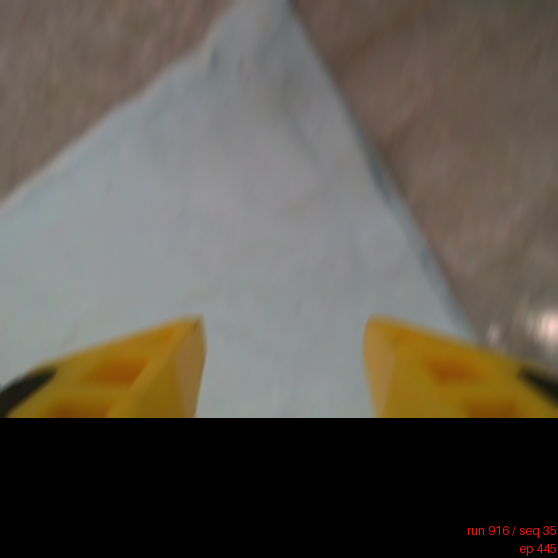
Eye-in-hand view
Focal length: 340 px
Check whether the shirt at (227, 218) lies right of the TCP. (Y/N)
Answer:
N.
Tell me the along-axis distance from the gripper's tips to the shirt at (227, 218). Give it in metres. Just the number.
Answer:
0.090
